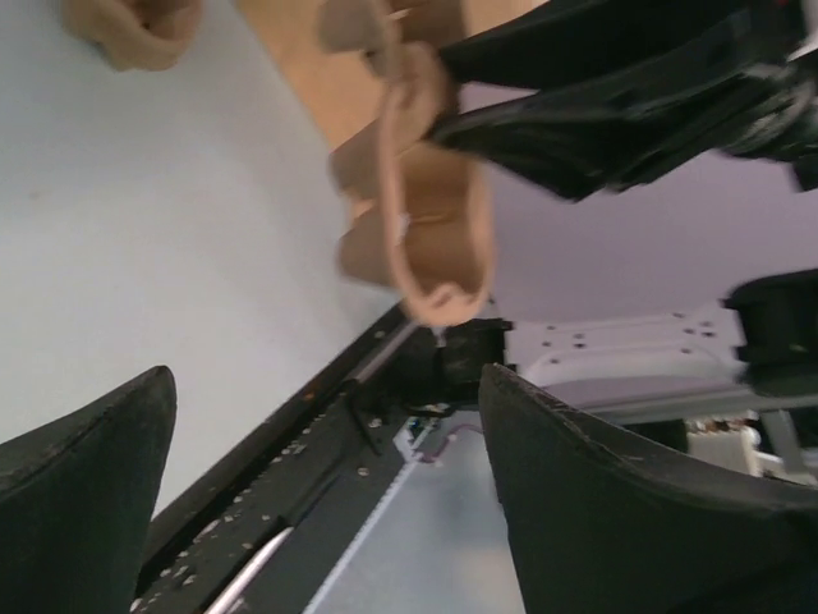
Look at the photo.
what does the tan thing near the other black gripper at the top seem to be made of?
it looks like cardboard or molded paper pulp.

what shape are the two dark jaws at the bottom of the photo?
they're broad and taper to blunt, rounded tips.

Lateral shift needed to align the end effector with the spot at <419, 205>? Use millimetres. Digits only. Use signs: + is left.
-47

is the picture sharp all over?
no, it's rather soft, and parts like the upper right are blurry.

